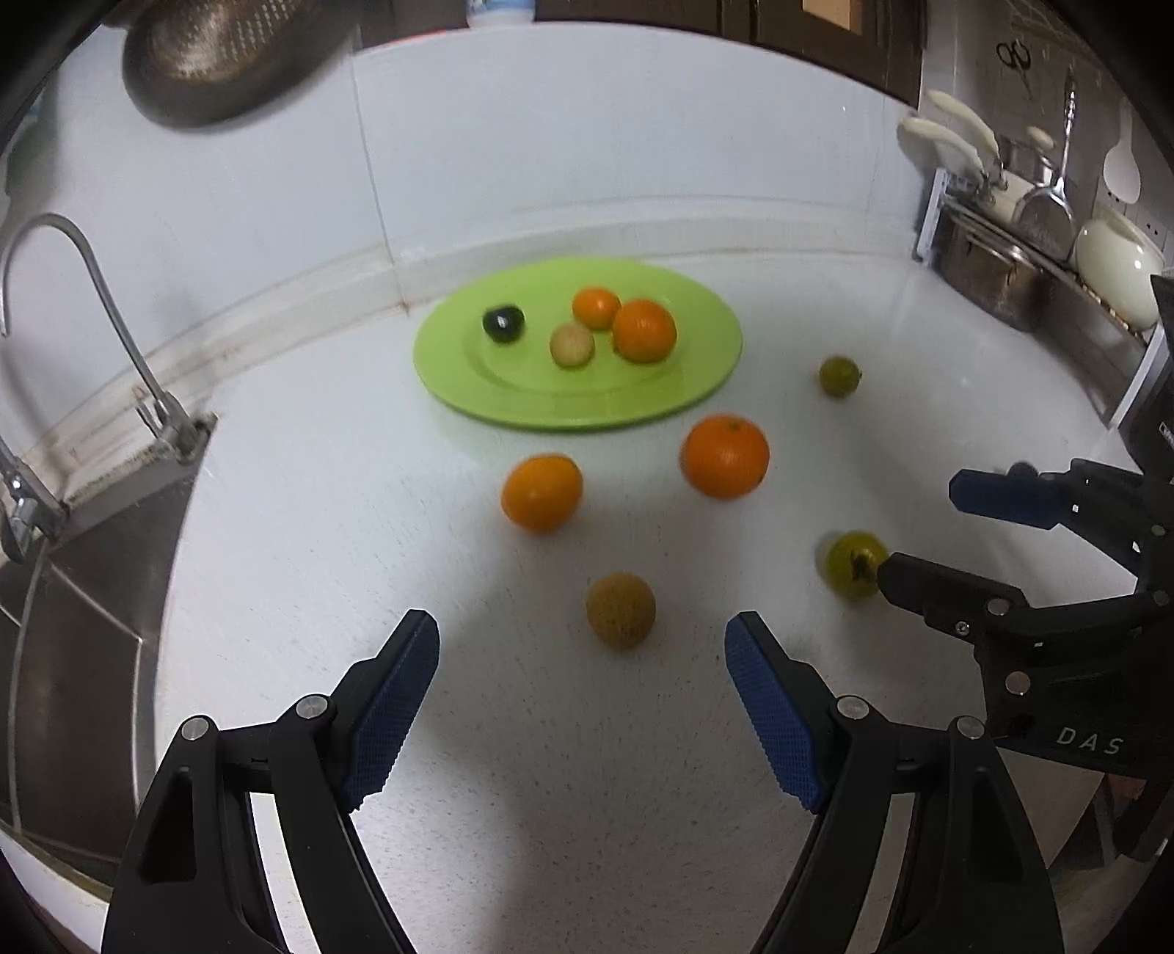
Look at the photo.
If paint floods the photo upward from the bottom, does the dark fruit at (503,324) stay clear of it longer than the brown fruit at (621,610)?
[a] yes
[b] no
-> [a]
If someone viewed this photo upside down, would the dark fruit at (503,324) look higher than the brown fruit at (621,610) to them?
[a] no
[b] yes
-> [a]
Advising a photographer using on-camera flash on two matching objects: which risks being underexposed, the dark fruit at (503,324) or the brown fruit at (621,610)?
[a] the brown fruit
[b] the dark fruit
-> [b]
